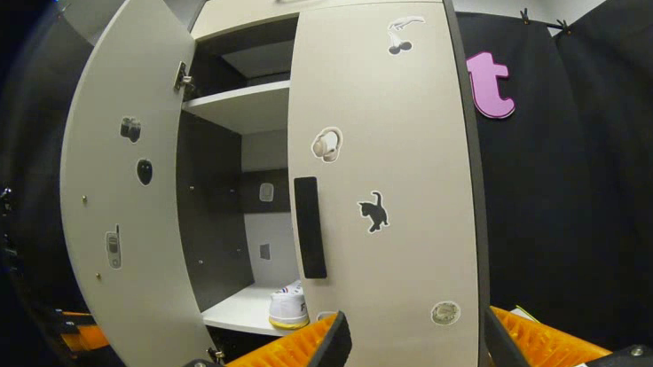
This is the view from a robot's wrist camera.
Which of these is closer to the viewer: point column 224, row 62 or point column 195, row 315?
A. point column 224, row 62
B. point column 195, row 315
B
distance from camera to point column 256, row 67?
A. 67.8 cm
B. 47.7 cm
A
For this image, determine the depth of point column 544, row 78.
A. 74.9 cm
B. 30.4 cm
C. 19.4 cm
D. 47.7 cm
A
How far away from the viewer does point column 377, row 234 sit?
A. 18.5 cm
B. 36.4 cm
B
